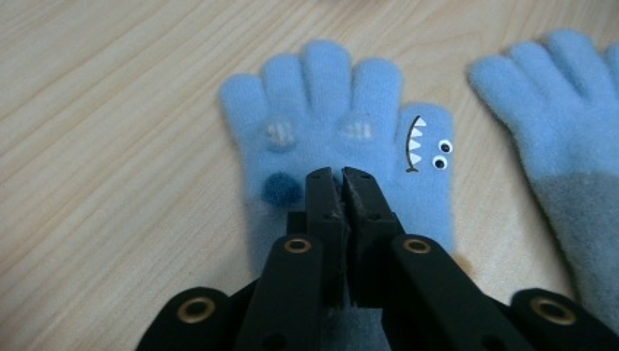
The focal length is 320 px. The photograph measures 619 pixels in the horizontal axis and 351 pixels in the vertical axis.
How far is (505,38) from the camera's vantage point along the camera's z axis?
0.145 metres

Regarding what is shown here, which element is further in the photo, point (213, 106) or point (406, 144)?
point (213, 106)

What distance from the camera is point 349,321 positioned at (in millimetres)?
84

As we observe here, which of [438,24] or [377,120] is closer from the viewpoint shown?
[377,120]

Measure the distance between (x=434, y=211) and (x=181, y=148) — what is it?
0.098 meters

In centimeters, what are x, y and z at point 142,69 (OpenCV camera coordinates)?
(-7.2, -4.6, 13.7)

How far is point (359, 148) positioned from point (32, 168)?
123mm

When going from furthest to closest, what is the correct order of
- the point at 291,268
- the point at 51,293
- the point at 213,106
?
the point at 213,106 > the point at 51,293 > the point at 291,268

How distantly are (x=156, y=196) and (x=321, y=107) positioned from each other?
68mm

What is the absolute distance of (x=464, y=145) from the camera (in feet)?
0.409

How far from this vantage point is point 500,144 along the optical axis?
12.5 centimetres

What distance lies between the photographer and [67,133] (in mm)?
125

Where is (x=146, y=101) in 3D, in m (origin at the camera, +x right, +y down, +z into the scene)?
(-0.067, -0.030, 0.131)

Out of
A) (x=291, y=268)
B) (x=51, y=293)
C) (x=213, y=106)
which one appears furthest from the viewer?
(x=213, y=106)

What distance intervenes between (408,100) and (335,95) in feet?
0.127

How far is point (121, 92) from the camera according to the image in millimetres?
132

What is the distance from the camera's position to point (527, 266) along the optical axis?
108 millimetres

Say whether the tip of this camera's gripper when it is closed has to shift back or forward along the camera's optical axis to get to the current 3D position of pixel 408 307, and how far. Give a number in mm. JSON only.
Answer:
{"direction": "back", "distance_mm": 51}

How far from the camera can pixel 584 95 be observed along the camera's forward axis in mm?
120

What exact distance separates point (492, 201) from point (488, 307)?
76mm

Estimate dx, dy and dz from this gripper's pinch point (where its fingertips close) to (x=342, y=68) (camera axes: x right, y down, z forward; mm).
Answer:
(2, -47, 6)

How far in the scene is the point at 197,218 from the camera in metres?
0.113

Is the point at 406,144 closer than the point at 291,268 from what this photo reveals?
No

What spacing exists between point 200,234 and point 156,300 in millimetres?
25

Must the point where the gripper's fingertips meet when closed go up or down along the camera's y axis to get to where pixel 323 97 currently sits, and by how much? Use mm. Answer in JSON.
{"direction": "up", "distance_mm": 34}

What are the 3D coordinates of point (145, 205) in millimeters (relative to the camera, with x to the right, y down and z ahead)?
(-59, 11, 114)

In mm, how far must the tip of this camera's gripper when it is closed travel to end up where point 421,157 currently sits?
35
